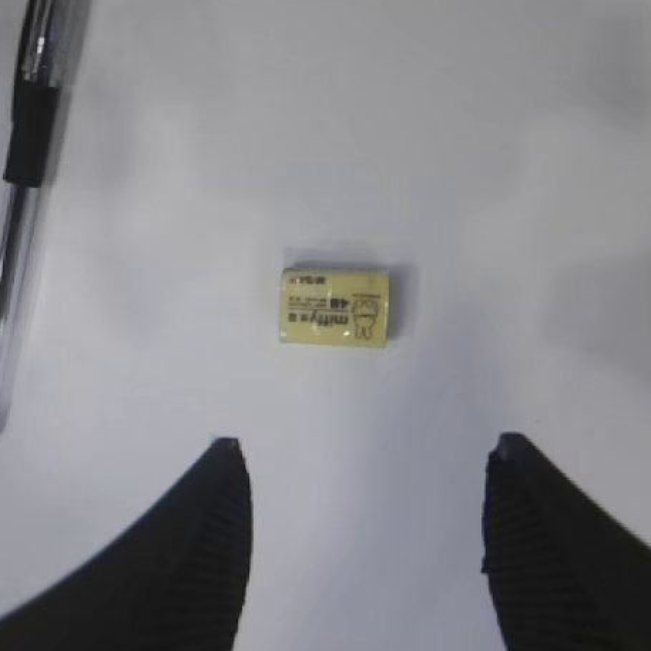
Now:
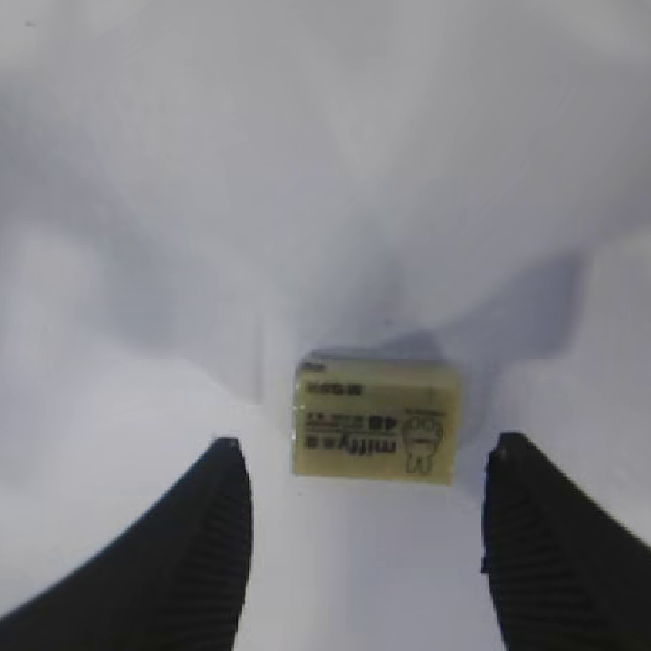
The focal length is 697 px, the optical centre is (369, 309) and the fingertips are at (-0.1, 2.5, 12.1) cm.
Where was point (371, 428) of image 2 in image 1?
[331, 306]
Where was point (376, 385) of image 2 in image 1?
[335, 278]
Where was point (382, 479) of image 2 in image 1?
[340, 344]
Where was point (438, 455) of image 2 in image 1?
[375, 325]
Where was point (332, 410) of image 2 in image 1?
[305, 295]
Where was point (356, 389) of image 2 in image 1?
[321, 280]
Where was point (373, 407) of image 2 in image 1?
[332, 292]
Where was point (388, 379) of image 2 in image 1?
[342, 274]
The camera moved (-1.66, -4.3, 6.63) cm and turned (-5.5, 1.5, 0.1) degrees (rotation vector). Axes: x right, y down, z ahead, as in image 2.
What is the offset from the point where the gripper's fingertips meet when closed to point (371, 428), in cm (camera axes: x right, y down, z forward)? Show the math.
Match in image 1: (331, 306)
Lens distortion: small
Corrected for the turn = (331, 306) rotated by (5.5, -1.5, -0.1) degrees = (312, 239)
Disparity in y = 239 - 428 = -189 px
Pixels from centre = 239 - 309 = -70 px
Depth = (focal length × move down - pixels from centre × move ahead) / disparity = (697 × (-4.3) - (-70) × 6.63) / (-189) = (-2997.1 - (-464.1)) / (-189) = -2533 / (-189) = 13.4 cm
Right of the camera = (x - centre x) × depth / focal length = (371 - 369) × 13.4 / 697 = 0.0 cm
Down from the camera = (y - centre y) × depth / focal length = (428 - 309) × 13.4 / 697 = 2.3 cm
From the fingertips = (right, down, depth) - fingertips = (0.0, 2.3, 13.4) - (-0.1, 2.5, 12.1) = (0.1, -0.2, 1.3) cm
Would closing now pinch that exact spot? maybe
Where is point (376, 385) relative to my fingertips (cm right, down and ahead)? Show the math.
Match in image 1: (335, 278)
Lens distortion: small
Corrected for the turn = (335, 278) rotated by (5.5, -1.5, -0.1) degrees = (316, 210)
Disparity in y = 210 - 385 = -175 px
Pixels from centre = 210 - 309 = -99 px
Depth = (focal length × move down - pixels from centre × move ahead) / disparity = (697 × (-4.3) - (-99) × 6.63) / (-175) = (-2997.1 - (-656.37)) / (-175) = -2340.73 / (-175) = 13.4 cm
Right of the camera = (x - centre x) × depth / focal length = (376 - 369) × 13.4 / 697 = 0.1 cm
Down from the camera = (y - centre y) × depth / focal length = (385 - 309) × 13.4 / 697 = 1.5 cm
From the fingertips = (right, down, depth) - fingertips = (0.1, 1.5, 13.4) - (-0.1, 2.5, 12.1) = (0.2, -1.0, 1.3) cm
Would closing now pinch that exact spot? no
